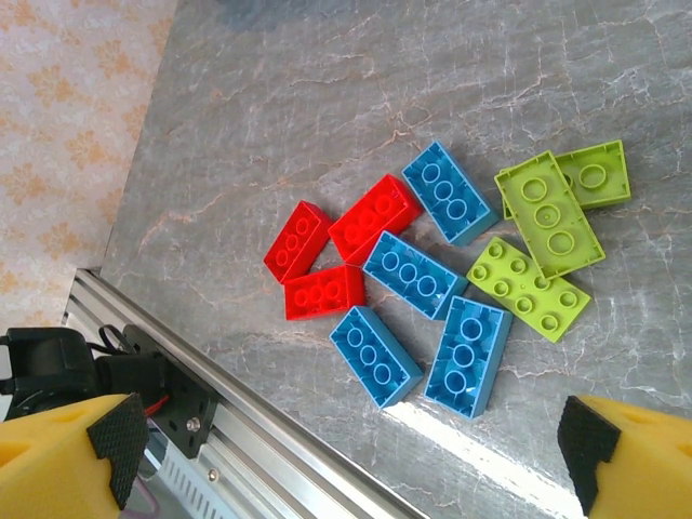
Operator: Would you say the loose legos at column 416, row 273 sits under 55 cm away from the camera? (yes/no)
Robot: Yes.
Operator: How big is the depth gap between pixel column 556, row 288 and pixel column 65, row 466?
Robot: Approx. 16.2 cm.
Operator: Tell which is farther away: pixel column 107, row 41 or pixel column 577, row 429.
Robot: Pixel column 107, row 41.
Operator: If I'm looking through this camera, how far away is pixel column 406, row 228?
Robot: Approx. 30.3 cm.
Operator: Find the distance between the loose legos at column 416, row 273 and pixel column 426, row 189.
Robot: Approx. 5.7 cm.
